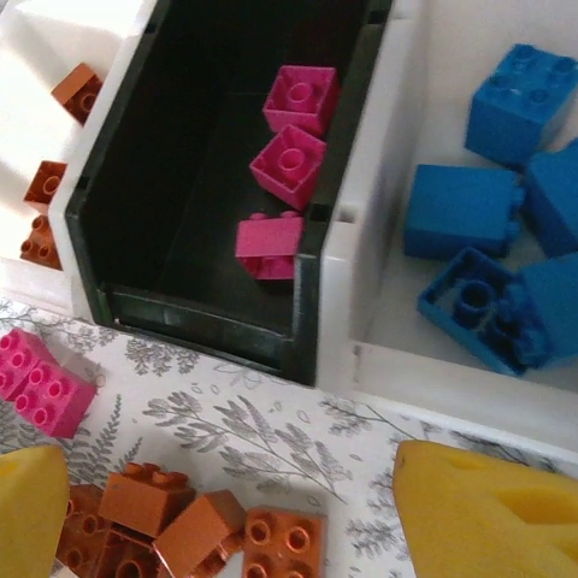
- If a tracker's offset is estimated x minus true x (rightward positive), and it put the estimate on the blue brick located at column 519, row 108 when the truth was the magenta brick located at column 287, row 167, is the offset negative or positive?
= positive
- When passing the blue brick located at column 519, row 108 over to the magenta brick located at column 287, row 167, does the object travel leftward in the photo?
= yes
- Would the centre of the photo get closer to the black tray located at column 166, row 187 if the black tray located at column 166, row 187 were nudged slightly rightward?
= yes
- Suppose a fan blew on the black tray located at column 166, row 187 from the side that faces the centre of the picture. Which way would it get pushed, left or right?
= left
